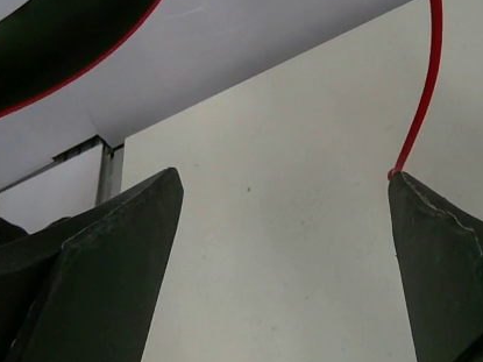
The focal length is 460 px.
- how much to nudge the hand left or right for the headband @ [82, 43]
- left: 2.9 inches
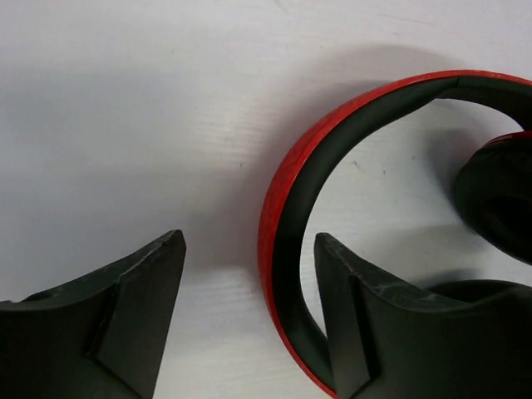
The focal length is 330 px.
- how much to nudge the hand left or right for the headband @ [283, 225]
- right: 0.6 inches
